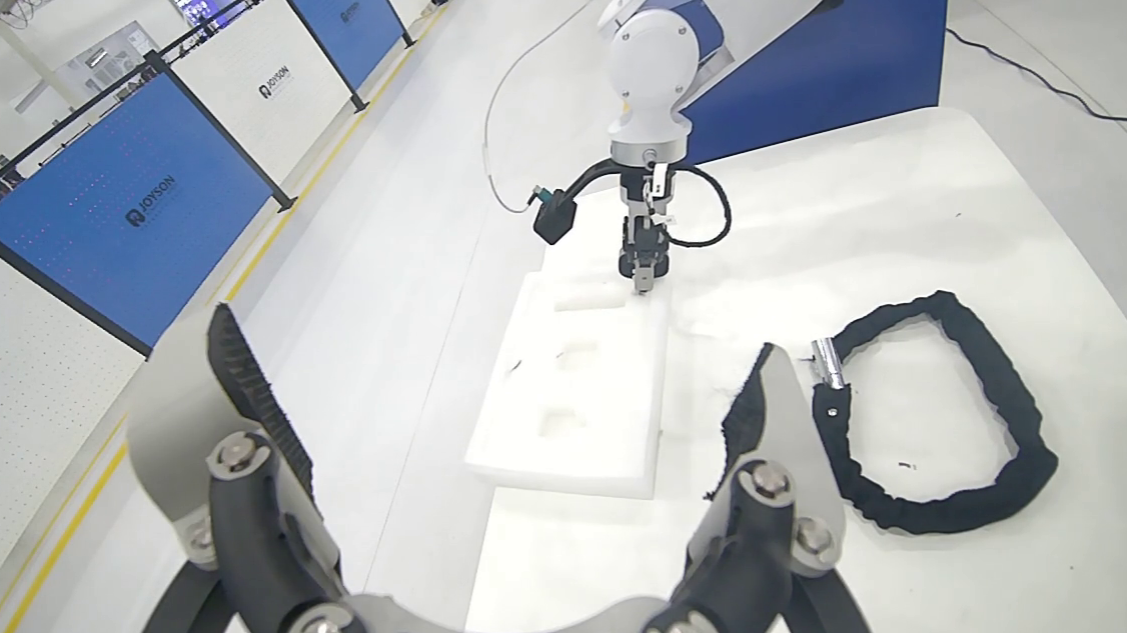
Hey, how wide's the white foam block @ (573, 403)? 0.204 meters
